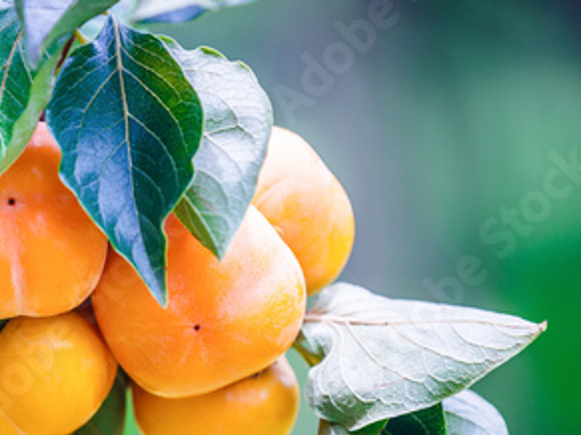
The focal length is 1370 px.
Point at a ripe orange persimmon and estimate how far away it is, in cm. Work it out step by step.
Location: (204, 312)
Opposite edges: (110, 346), (300, 276)
Size in the image = √((300 − 110)² + (346 − 276)²) = 202 px
Real size ≈ 7.2 cm
Distance from the camera = focal length × real size ÷ size in the image = 1370 × 7.2 ÷ 202 = 48.8 cm
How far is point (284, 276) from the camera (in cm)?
49.2
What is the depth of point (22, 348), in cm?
49.3
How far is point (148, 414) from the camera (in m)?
0.543
